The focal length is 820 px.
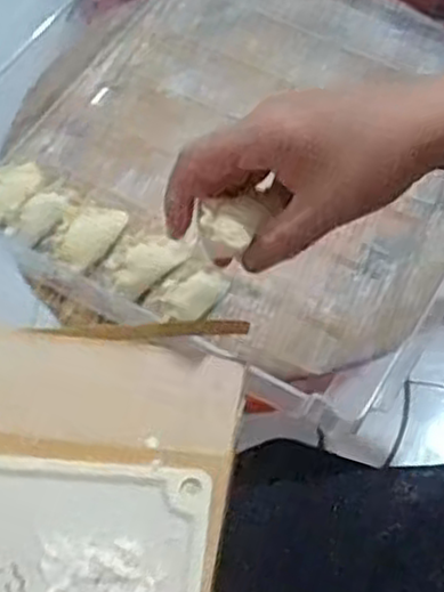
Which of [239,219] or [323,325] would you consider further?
[323,325]

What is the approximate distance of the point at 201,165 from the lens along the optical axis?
384mm

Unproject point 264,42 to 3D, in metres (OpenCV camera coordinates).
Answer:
(0.033, -0.191, 0.634)

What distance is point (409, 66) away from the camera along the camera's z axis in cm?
62.0

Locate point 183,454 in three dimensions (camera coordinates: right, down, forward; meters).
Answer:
(-0.018, 0.076, 0.392)

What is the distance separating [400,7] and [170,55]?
0.599 ft

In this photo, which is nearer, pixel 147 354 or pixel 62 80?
pixel 147 354

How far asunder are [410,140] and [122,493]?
0.21 metres

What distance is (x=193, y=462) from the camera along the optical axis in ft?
1.28

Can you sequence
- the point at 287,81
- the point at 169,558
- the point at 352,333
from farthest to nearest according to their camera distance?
the point at 287,81 → the point at 352,333 → the point at 169,558

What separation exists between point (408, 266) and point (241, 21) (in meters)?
0.25

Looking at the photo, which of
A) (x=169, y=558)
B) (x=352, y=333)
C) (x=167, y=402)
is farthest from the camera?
(x=352, y=333)

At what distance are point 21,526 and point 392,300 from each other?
10.54 inches

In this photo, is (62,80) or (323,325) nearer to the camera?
(323,325)

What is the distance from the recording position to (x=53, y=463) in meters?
0.39

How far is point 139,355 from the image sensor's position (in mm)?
420

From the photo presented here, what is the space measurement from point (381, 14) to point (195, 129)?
0.596 feet

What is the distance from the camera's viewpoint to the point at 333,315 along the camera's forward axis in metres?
0.52

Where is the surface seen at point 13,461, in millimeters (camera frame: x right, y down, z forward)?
(-98, 79, 395)

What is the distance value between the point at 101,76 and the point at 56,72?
0.118 ft

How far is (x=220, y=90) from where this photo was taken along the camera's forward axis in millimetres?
621

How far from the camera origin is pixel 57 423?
405mm

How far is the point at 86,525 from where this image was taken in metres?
0.38
